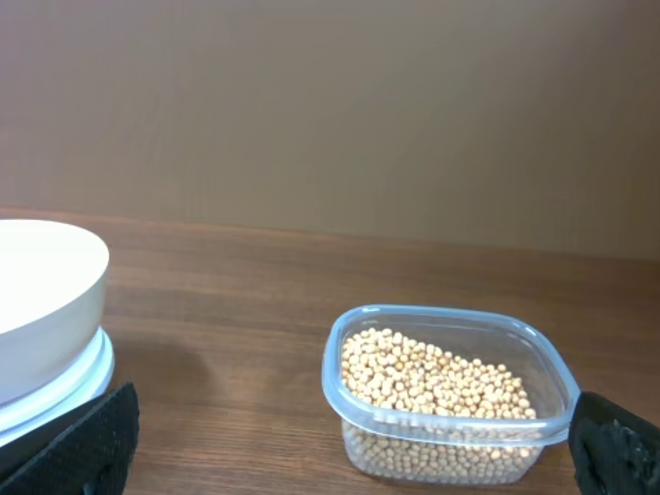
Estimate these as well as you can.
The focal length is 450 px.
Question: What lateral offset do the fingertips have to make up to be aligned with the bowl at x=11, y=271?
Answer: 10.7 inches to the left

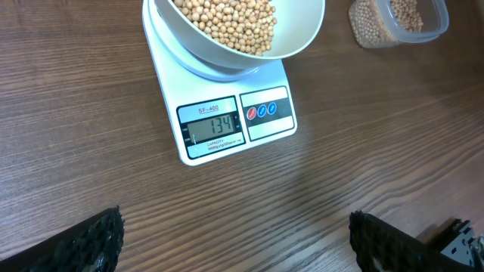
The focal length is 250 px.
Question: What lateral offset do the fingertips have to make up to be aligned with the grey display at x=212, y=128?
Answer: 1.2 inches to the left

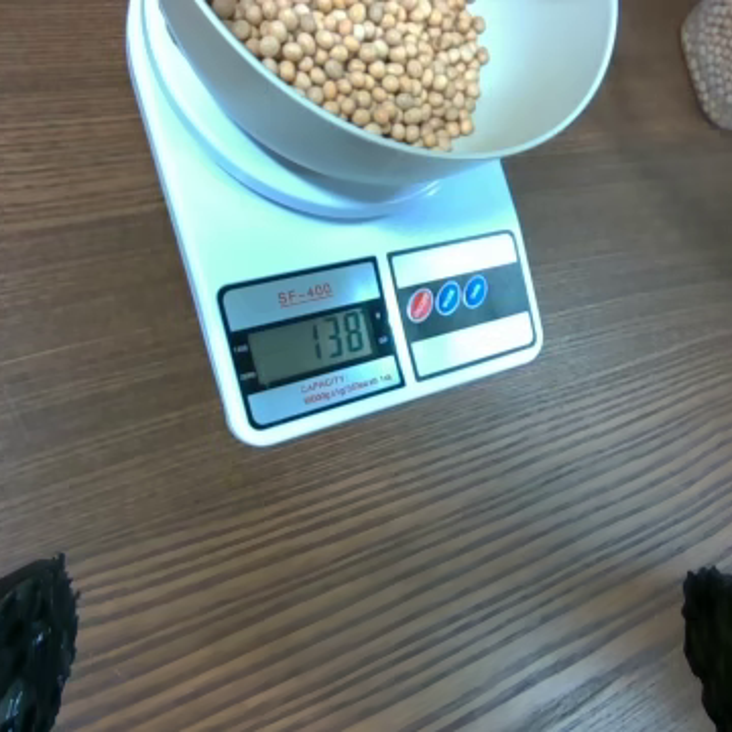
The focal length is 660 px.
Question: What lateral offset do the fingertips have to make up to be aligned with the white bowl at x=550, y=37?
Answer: 2.4 inches to the right

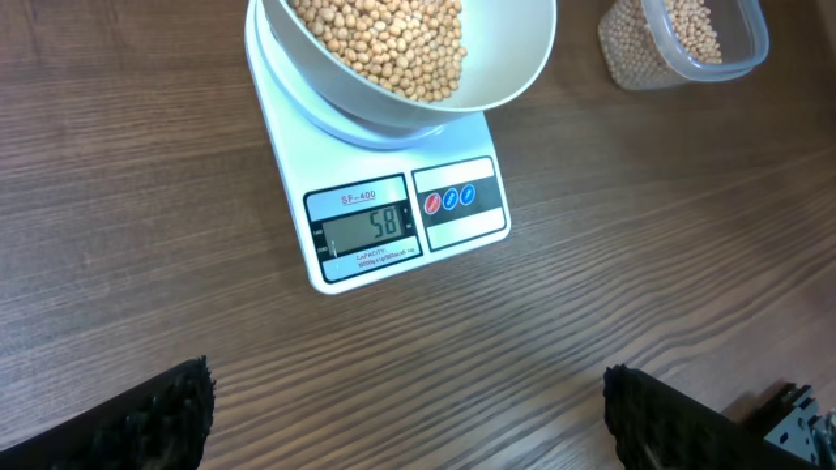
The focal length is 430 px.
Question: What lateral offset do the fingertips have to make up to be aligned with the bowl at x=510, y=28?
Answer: 2.2 inches to the right

